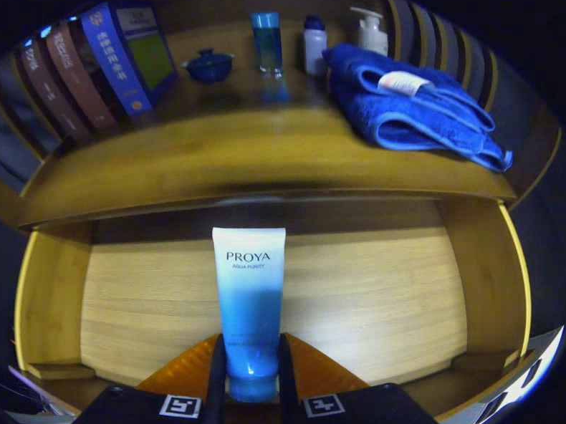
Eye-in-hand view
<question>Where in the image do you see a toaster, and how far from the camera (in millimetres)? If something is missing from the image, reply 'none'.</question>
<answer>none</answer>
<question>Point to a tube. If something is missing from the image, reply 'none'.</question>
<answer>(250, 300)</answer>
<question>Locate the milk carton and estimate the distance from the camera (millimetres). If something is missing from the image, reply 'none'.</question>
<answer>none</answer>
